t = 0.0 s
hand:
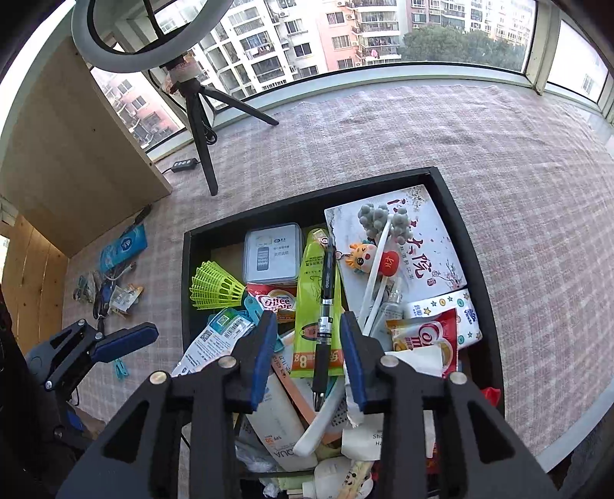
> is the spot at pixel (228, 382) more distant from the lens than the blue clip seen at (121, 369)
No
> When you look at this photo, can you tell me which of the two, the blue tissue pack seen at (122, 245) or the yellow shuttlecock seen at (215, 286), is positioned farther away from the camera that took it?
The blue tissue pack
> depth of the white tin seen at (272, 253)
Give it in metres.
0.259 meters
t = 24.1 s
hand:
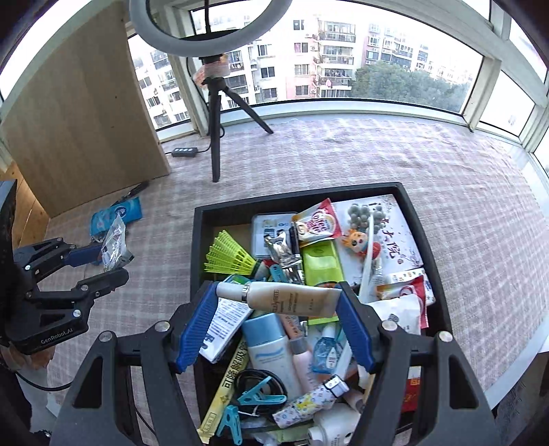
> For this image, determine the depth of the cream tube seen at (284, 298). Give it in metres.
0.106 meters
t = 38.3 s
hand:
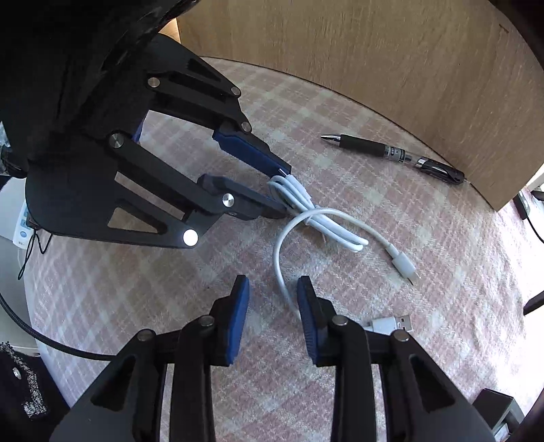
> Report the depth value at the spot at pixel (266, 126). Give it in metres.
0.171 meters
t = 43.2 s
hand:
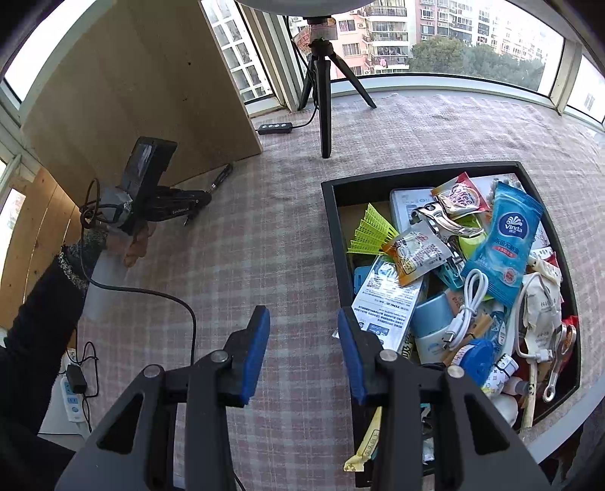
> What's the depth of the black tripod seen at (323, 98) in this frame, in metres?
0.285 meters
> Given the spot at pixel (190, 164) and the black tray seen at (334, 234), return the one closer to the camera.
The black tray seen at (334, 234)
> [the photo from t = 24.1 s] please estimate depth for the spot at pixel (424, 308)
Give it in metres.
0.177 meters
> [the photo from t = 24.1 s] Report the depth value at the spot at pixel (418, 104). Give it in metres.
0.451 meters
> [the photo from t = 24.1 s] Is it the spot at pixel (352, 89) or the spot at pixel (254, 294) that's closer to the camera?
The spot at pixel (254, 294)
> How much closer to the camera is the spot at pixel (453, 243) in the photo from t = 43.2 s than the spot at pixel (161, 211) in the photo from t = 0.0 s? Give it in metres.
0.187 meters
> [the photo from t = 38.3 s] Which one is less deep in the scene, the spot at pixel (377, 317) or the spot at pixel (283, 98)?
The spot at pixel (377, 317)
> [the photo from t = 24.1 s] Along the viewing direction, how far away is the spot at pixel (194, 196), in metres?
0.362 meters
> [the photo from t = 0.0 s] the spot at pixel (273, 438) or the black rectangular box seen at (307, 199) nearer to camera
The spot at pixel (273, 438)
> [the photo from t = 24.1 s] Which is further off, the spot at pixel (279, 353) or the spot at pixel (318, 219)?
The spot at pixel (318, 219)
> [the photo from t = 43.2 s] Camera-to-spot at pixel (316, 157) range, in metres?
0.351 meters
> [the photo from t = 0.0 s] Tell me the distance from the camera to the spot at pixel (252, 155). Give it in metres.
0.363 meters
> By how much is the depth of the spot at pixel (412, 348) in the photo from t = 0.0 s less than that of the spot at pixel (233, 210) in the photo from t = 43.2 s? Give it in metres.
0.188 meters
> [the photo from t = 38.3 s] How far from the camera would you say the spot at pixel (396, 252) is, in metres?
0.120 meters
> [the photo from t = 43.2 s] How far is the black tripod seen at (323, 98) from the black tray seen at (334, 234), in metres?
0.210 meters
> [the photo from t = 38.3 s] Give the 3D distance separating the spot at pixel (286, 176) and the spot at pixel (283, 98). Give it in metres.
0.106 meters
